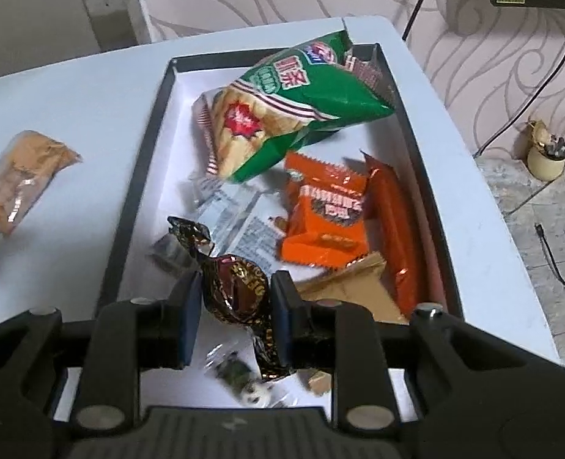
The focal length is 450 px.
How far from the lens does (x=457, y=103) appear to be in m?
0.68

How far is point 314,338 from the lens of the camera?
0.10m

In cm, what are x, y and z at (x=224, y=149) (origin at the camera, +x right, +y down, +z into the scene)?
(-3.5, -4.8, 27.1)

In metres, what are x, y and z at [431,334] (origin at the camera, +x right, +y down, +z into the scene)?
(0.029, 0.021, 0.085)

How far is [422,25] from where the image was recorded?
0.57m

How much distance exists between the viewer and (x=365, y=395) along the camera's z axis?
67 millimetres

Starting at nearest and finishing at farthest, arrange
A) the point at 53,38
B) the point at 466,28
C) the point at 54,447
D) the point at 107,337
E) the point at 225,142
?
the point at 54,447 < the point at 107,337 < the point at 225,142 < the point at 53,38 < the point at 466,28

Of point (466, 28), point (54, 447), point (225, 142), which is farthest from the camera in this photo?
point (466, 28)

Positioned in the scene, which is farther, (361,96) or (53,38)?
(53,38)

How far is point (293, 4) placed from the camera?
54.3cm

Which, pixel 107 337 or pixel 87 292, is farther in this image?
pixel 87 292

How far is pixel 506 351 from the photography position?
0.07 meters

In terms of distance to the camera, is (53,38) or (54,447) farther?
(53,38)

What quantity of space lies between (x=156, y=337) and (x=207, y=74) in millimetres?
298

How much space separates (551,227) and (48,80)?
30.58 inches

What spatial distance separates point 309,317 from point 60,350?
0.180 feet

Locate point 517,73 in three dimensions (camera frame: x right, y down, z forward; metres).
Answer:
(0.384, -0.237, 0.633)

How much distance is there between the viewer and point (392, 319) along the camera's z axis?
0.21 m

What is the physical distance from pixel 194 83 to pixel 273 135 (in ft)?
0.39

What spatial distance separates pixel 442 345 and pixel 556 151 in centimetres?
79.0

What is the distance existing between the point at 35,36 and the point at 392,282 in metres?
0.53

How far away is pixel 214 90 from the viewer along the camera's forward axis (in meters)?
0.34

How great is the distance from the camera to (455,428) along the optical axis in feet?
0.18
